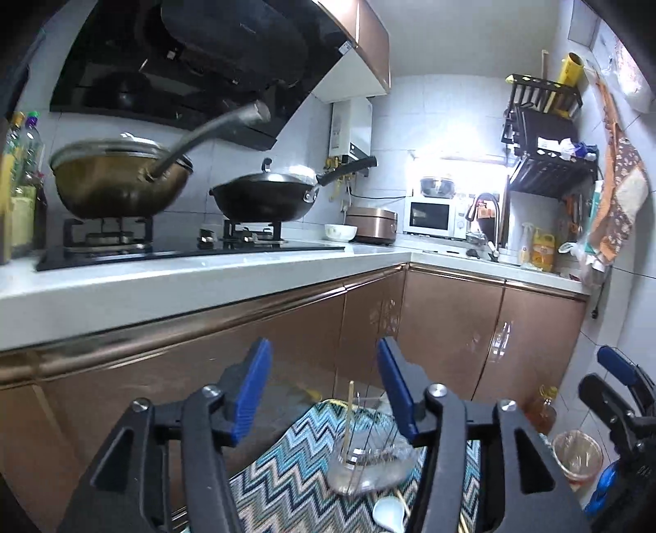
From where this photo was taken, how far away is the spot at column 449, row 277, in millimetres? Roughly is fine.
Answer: 980 millimetres
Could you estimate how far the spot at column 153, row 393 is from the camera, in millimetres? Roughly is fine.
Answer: 207 millimetres
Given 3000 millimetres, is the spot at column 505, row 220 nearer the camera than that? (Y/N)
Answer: Y
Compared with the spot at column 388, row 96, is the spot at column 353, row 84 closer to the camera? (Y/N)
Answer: Y
